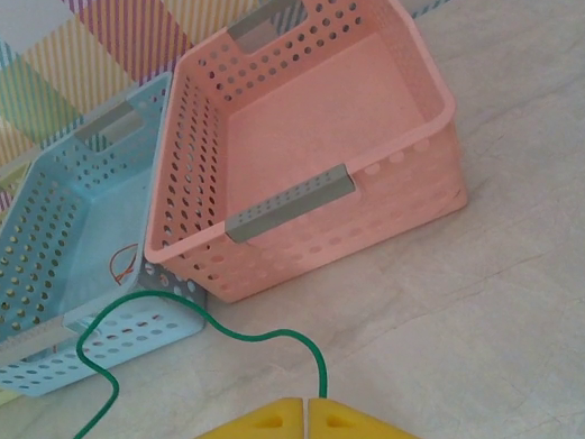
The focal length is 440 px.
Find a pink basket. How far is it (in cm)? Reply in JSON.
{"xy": [394, 200], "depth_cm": 26.9}
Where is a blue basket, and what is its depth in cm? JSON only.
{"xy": [58, 200], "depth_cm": 52.1}
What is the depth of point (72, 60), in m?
0.496
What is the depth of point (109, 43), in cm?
48.3
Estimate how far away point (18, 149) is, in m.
0.583
